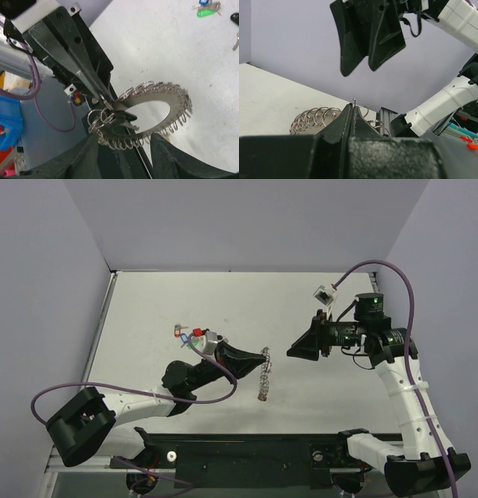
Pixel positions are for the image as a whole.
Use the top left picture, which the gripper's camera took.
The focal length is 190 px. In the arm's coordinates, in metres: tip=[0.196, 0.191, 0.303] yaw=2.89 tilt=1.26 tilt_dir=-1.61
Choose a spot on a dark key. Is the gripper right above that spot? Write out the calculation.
Dark key: pixel (124, 121)
Where the gripper would land: (206, 160)
Gap right in the image ≈ -0.037 m
Gap up in the image ≈ 0.032 m
Image right, in the arm's axes = (cos(yaw), sin(yaw)) = (cos(2.89), sin(2.89)) = (-0.969, 0.249)
Image up, in the arm's axes = (-sin(yaw), cos(yaw)) = (-0.249, -0.969)
Move = gap right × image right + gap up × image up = -0.037 × (-0.969, 0.249) + 0.032 × (-0.249, -0.969) = (0.028, -0.040) m
Target = tip + move = (0.196, 0.191) + (0.028, -0.040) = (0.224, 0.151) m
Length of the move = √(0.028² + (-0.040)²) = 0.049 m
Lined up (within 0.02 m)? 0.049 ≥ 0.02, so no
